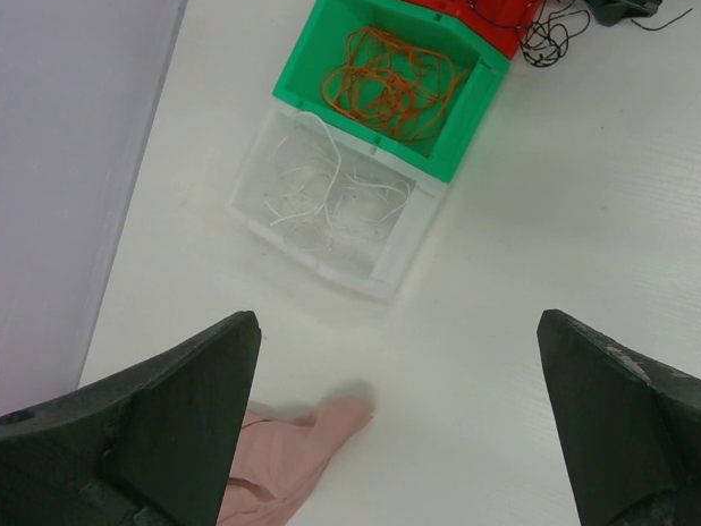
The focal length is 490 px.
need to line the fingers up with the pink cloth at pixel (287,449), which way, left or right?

left

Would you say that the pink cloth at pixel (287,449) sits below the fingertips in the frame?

yes

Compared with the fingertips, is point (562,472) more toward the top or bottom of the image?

bottom

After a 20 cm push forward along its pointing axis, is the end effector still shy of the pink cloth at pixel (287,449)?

no

